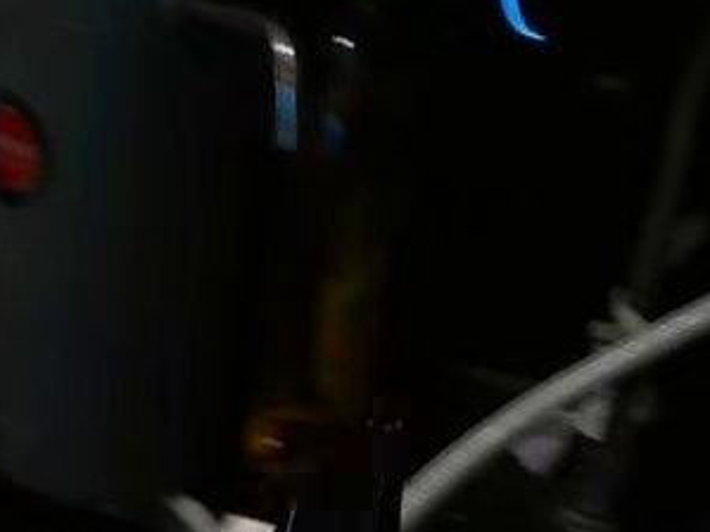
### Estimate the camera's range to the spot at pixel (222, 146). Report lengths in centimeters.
42.9

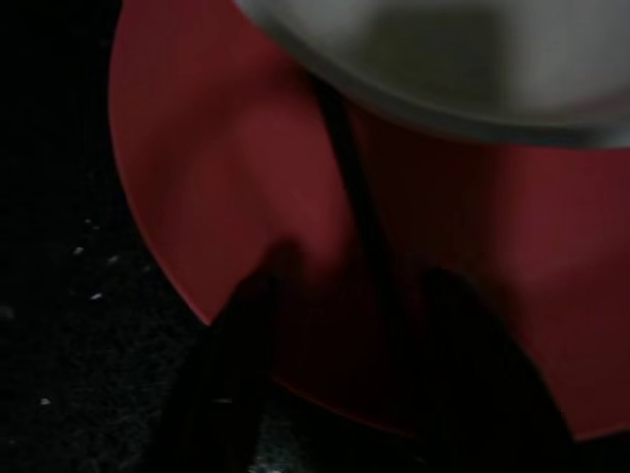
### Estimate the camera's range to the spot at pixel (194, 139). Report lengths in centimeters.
11.6

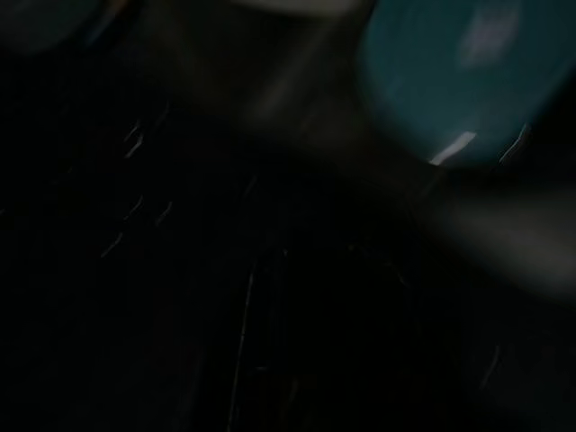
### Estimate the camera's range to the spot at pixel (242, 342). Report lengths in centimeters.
6.6

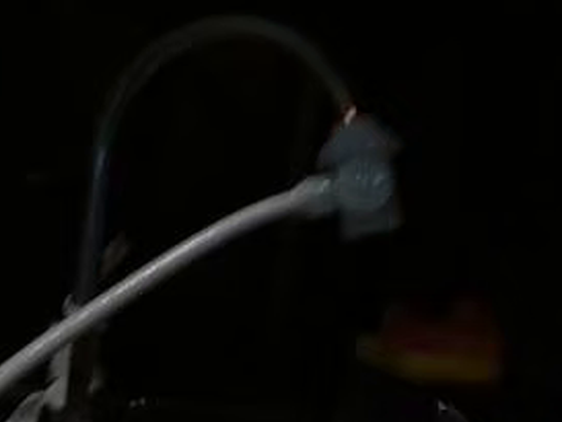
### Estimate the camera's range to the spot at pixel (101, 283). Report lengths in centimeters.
52.7

